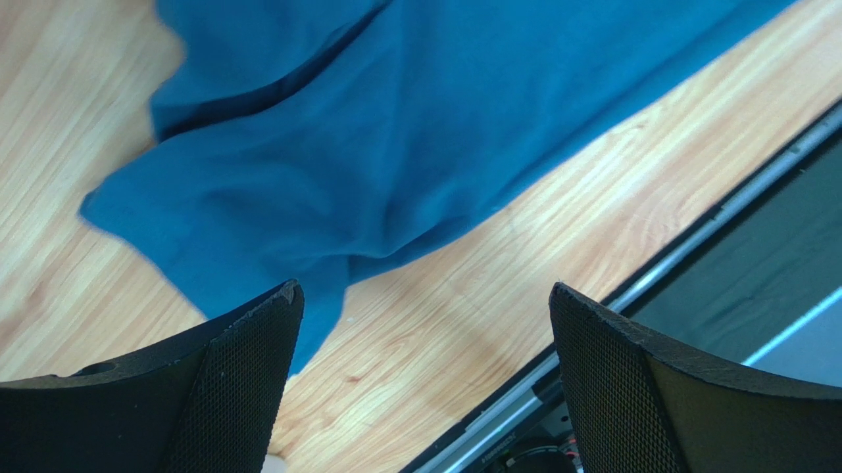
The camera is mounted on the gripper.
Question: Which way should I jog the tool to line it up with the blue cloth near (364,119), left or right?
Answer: That's left.

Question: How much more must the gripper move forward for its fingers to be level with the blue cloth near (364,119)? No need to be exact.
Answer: About 88 millimetres along the axis.

